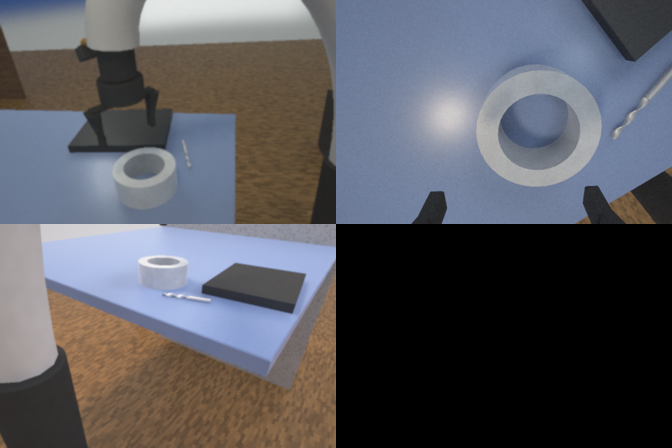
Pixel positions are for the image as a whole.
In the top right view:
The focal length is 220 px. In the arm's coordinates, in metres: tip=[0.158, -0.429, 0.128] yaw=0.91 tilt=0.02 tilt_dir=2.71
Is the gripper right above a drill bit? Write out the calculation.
Drill bit: pixel (648, 96)
Where the gripper would land: (513, 125)
Offset right in the image ~ 0.144 m
Offset up in the image ~ 0.032 m
Image right, in the arm's axes = (cos(yaw), sin(yaw)) = (cos(0.91), sin(0.91)) = (0.614, 0.790)
Image up, in the arm's axes = (-sin(yaw), cos(yaw)) = (-0.790, 0.614)
Move = offset right * image right + offset up * image up = 0.144 * (0.614, 0.790) + 0.032 * (-0.790, 0.614) = (0.063, 0.133) m
Goal = tip + move = (0.158, -0.429) + (0.063, 0.133) = (0.221, -0.296) m
Distance to move = sqrt(0.063**2 + 0.133**2) = 0.147 m
Lined up (within 0.02 m)? 0.147 >= 0.02, so no
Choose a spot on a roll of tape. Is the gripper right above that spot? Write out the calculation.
Roll of tape: pixel (550, 156)
Where the gripper would land: (513, 125)
Offset right in the image ~ 0.039 m
Offset up in the image ~ -0.027 m
Image right, in the arm's axes = (cos(yaw), sin(yaw)) = (cos(0.91), sin(0.91)) = (0.614, 0.790)
Image up, in the arm's axes = (-sin(yaw), cos(yaw)) = (-0.790, 0.614)
Move = offset right * image right + offset up * image up = 0.039 * (0.614, 0.790) + (-0.027) * (-0.790, 0.614) = (0.045, 0.014) m
Goal = tip + move = (0.158, -0.429) + (0.045, 0.014) = (0.203, -0.415) m
Distance to move = sqrt(0.045**2 + 0.014**2) = 0.047 m
Lined up (within 0.02 m)? 0.047 >= 0.02, so no
